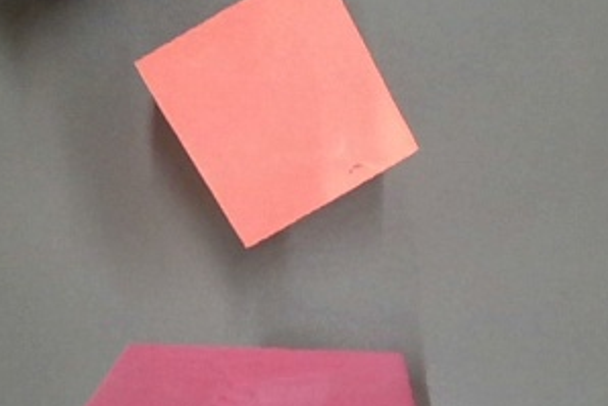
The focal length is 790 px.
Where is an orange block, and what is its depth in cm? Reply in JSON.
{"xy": [274, 94], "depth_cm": 22.5}
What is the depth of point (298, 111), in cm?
22.6
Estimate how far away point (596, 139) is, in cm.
29.6
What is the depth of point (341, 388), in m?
0.149
